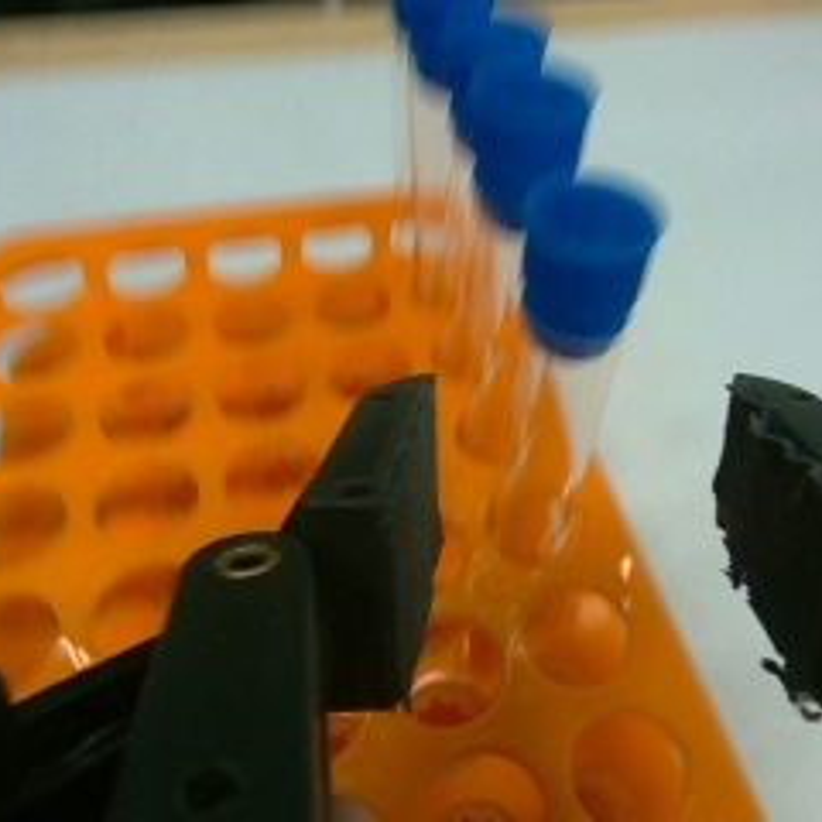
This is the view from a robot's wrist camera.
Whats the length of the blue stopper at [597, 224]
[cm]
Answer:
2.1 cm.
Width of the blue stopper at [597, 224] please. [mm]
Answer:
14 mm.
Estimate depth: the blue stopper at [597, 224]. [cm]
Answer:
8.9 cm.
